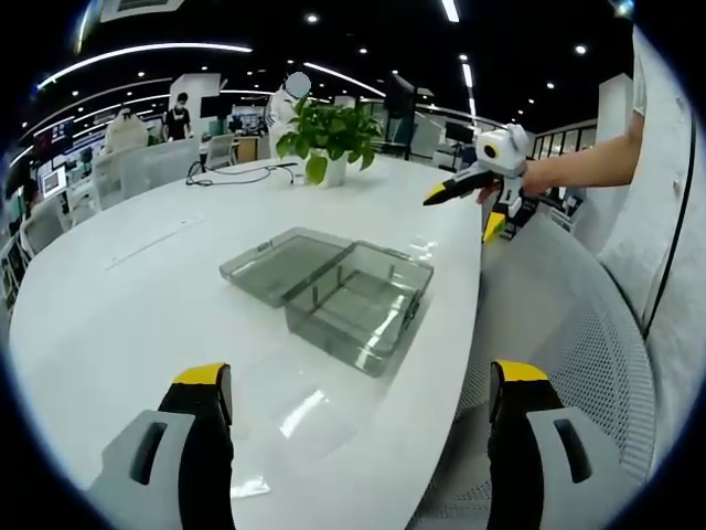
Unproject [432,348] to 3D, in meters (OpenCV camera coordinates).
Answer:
(0.083, 0.094, 0.235)

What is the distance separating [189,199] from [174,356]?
1.943ft

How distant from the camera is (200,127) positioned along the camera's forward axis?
253.4 centimetres

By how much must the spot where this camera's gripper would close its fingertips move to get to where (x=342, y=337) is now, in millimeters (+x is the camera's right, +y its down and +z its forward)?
(-16, 3, 71)

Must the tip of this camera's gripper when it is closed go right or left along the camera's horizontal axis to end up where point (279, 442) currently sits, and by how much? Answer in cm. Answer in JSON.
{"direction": "left", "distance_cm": 6.5}

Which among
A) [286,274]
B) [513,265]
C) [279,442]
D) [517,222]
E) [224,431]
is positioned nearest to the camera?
[224,431]

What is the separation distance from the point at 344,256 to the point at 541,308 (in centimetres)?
26.3

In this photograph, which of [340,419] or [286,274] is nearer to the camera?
[340,419]

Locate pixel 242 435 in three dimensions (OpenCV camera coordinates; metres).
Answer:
(-0.093, 0.138, 0.130)

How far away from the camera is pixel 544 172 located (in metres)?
0.28

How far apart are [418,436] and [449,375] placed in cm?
7.5

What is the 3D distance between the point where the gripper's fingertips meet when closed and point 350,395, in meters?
0.09

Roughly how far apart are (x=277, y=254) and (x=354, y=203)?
1.127 feet

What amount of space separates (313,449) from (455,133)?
5.10 meters

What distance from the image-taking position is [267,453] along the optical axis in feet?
0.40

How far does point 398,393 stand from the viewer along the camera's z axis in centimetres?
18.7

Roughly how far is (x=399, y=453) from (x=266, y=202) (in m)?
0.59

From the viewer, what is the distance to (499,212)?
0.877 feet

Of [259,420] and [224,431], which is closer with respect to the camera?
[224,431]

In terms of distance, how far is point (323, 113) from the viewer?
0.61 m

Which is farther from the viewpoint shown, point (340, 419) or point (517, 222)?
point (517, 222)

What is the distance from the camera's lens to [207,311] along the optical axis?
0.769ft

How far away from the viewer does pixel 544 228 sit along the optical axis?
0.887ft

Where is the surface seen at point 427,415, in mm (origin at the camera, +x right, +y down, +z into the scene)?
(61, 135, 167)

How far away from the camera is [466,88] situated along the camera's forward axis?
358.0 centimetres

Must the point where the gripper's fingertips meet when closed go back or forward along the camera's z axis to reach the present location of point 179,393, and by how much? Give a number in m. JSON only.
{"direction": "back", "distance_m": 0.058}

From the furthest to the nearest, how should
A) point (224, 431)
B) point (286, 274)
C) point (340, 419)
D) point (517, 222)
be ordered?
point (517, 222) → point (286, 274) → point (340, 419) → point (224, 431)
